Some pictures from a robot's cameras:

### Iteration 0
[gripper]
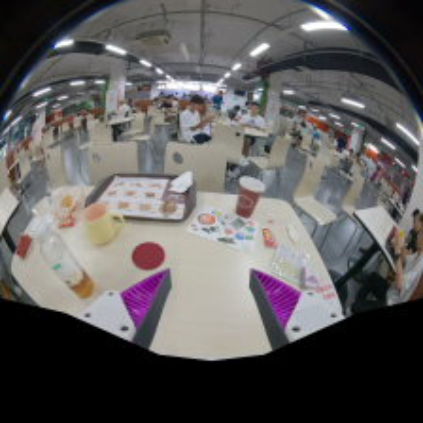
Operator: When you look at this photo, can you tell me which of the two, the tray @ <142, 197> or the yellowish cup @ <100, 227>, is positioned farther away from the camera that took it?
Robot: It's the tray.

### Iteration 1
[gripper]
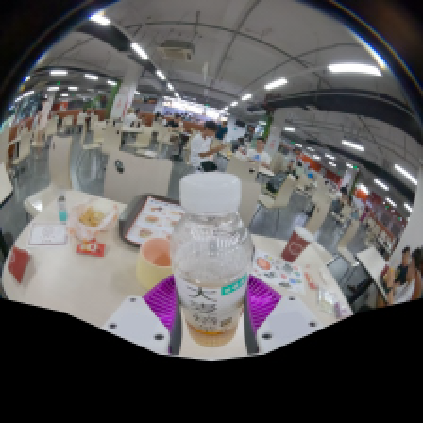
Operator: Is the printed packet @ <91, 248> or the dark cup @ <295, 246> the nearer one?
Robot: The printed packet is closer.
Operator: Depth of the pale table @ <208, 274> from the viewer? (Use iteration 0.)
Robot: It's about 0.386 metres away.
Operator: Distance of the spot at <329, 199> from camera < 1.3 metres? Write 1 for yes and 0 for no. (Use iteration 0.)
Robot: 0
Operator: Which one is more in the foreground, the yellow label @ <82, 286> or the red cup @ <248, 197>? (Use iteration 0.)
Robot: It's the yellow label.
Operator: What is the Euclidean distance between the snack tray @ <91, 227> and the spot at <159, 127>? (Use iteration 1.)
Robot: Roughly 4.379 metres.
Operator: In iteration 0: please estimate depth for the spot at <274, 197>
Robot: Roughly 2.455 metres from the viewpoint.
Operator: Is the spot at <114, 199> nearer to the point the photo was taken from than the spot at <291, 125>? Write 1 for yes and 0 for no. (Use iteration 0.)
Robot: 1
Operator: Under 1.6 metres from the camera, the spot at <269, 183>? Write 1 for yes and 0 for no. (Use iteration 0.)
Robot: 0
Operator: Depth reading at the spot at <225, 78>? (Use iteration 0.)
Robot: About 5.766 metres.
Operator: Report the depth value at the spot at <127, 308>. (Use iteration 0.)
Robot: Close to 0.079 metres.
